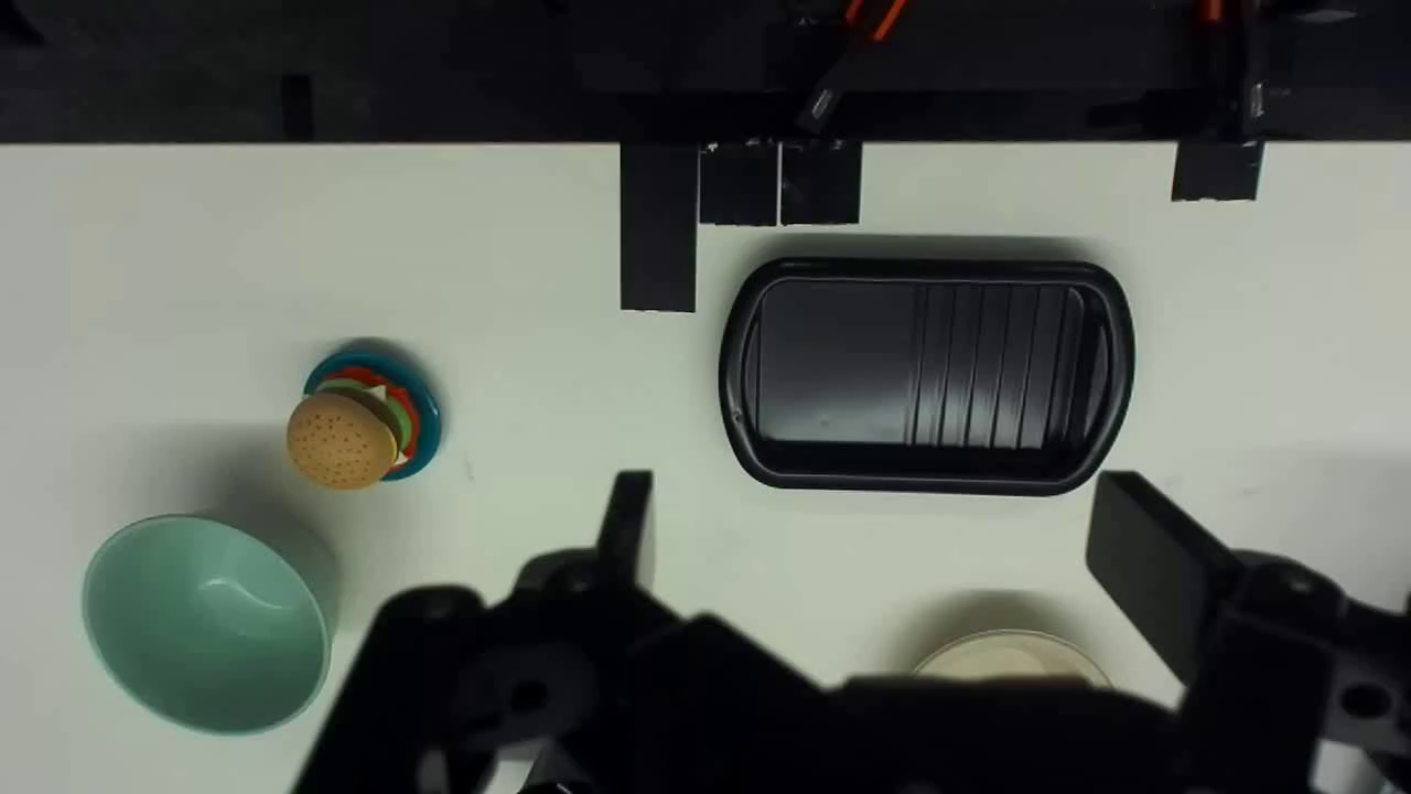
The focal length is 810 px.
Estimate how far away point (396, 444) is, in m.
0.540
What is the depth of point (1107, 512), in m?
0.152
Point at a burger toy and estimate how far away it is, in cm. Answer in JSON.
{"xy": [344, 440], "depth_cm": 51.7}
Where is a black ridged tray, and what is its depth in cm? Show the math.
Pixel: (932, 376)
Endpoints: (717, 371), (1133, 381)
Size in the image = √((1133 - 717)² + (381 - 371)²) = 416 px
Actual size ≈ 26.4 cm
Depth = focal length · actual size / size in the image = 810 · 26.4 / 416 = 51.4 cm
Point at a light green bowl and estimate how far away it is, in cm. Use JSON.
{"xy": [211, 629], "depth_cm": 60.3}
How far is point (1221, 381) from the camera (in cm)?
53.2
